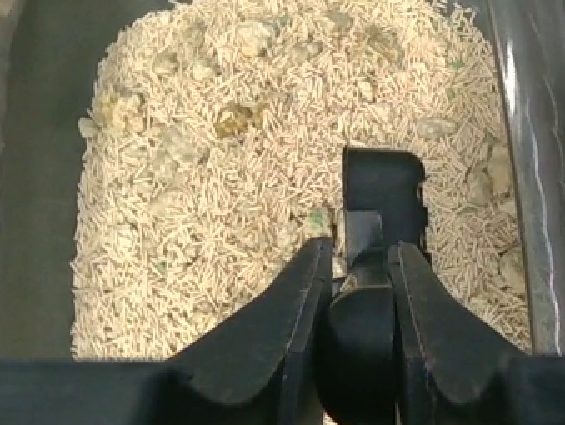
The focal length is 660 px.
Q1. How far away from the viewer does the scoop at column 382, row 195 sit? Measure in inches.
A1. 8.1 inches

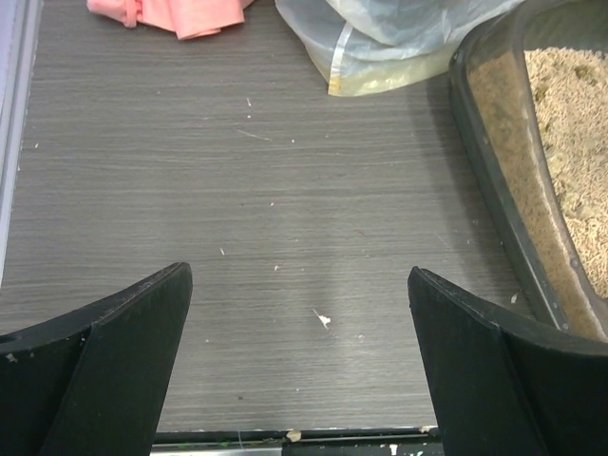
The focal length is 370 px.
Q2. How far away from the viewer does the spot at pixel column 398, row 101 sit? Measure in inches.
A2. 16.0 inches

